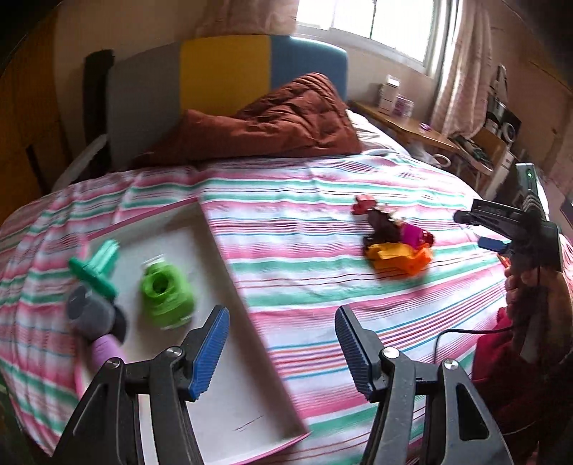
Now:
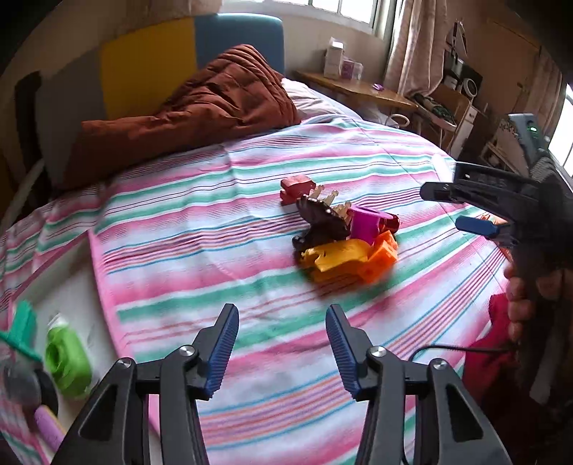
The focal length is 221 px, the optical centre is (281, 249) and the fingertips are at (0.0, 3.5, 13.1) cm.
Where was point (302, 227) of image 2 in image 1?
[367, 231]
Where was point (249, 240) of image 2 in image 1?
[330, 233]
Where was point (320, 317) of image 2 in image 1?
[379, 291]
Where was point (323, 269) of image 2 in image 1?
[384, 257]
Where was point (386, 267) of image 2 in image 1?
[425, 266]
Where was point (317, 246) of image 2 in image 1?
[379, 243]
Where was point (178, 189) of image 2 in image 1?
[271, 186]
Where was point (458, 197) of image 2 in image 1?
[475, 221]
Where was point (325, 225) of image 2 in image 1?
[386, 230]
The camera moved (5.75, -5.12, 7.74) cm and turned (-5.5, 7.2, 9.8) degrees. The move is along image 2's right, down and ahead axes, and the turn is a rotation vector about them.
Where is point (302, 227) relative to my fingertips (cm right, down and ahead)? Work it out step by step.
Match in image 1: (367, 231)
Lens distortion: too large to triangulate
Depth ≈ 24.9 cm
Right of the camera = (x - centre x) * depth / focal length = (302 - 281) * 24.9 / 221 = 2.4 cm
Down from the camera = (y - centre y) * depth / focal length = (227 - 249) * 24.9 / 221 = -2.5 cm
Offset = (right, down, depth) - fingertips = (2.4, -2.5, 24.9) - (0.0, 3.5, 13.1) = (2.4, -6.0, 11.8) cm
If I closed now, would that point be between the fingertips? no
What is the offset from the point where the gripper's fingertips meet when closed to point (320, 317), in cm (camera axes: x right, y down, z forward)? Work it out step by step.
Match in image 1: (379, 291)
Lens distortion: small
With the camera's turn undone = (379, 291) rotated by (5.5, -7.2, -9.8) degrees = (350, 254)
Disparity in y = 254 - 317 = -63 px
Pixels from centre = 254 - 249 = 5 px
Depth = (focal length * move down - pixels from centre * move ahead) / disparity = (221 * (-5.12) - 5 * 7.74) / (-63) = (-1131.52 - 38.7) / (-63) = -1170.22 / (-63) = 18.6 cm
Right of the camera ≈ 3.4 cm
Down from the camera ≈ 6.0 cm
Offset = (right, down, depth) - fingertips = (3.4, 6.0, 18.6) - (0.0, 3.5, 13.1) = (3.4, 2.5, 5.5) cm
If I closed now, would that point be between the fingertips? no
